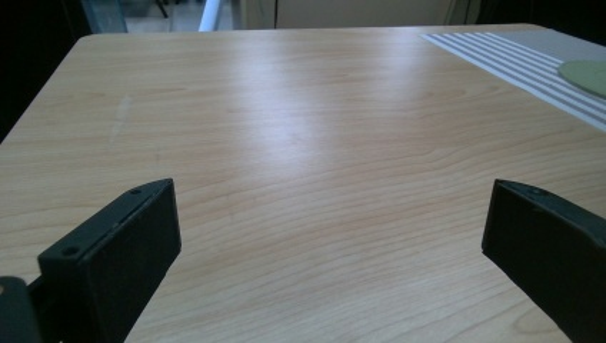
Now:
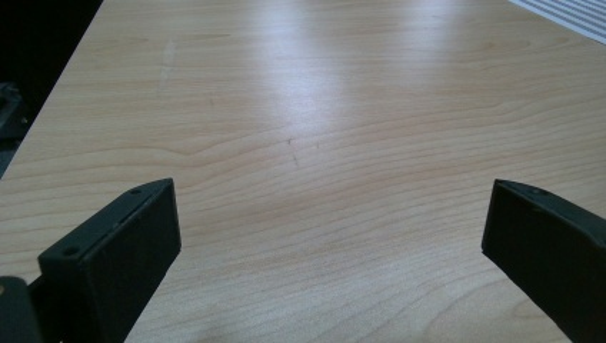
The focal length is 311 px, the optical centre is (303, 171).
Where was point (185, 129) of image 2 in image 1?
[128, 185]
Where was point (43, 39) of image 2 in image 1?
[14, 82]
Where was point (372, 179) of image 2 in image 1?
[304, 231]
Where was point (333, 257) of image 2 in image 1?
[256, 314]
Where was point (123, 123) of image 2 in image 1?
[67, 181]
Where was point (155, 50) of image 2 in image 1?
[110, 105]
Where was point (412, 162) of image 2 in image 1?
[344, 212]
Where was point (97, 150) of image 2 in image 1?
[35, 211]
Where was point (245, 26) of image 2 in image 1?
[201, 79]
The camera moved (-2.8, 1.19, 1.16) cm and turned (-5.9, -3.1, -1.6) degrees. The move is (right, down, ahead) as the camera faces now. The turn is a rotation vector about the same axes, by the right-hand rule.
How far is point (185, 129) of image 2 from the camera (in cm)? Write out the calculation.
In image 1: (128, 185)
Lens distortion: small
Corrected for the turn = (128, 185) rotated by (5.9, 3.1, 1.6) degrees = (149, 148)
Disparity in x = 149 - 185 = -36 px
Pixels from centre = 149 - 303 = -154 px
Depth = (focal length * move right - pixels from centre * move ahead) / disparity = (311 * (-2.8) - (-154) * 1.16) / (-36) = (-870.8 - (-178.64)) / (-36) = -692.16 / (-36) = 19.2 cm
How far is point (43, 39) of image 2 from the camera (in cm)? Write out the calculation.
In image 1: (14, 82)
Lens distortion: small
Corrected for the turn = (14, 82) rotated by (5.9, 3.1, 1.6) degrees = (37, 44)
Disparity in x = 37 - 43 = -6 px, too small to triangulate
Estimated depth: about 100.1 cm
